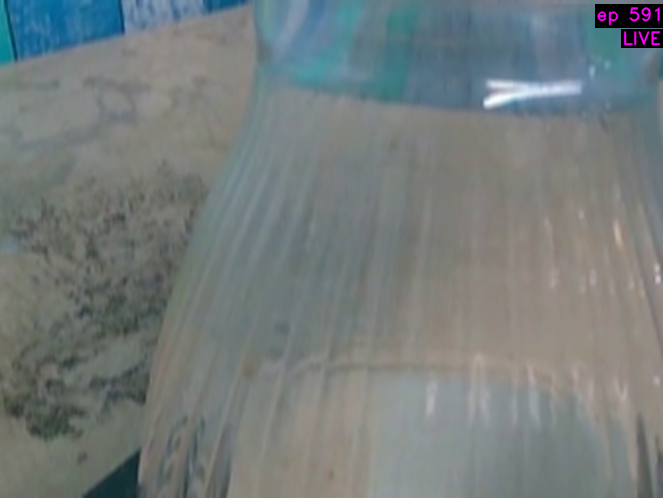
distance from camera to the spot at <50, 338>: 12.2 inches
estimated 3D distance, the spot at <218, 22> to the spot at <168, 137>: 9.4 inches
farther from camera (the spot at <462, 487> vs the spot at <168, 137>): the spot at <168, 137>
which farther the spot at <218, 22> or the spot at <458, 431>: the spot at <218, 22>
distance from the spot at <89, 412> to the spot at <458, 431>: 9.1 inches
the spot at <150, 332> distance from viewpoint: 12.4 inches
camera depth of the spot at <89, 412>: 11.0 inches
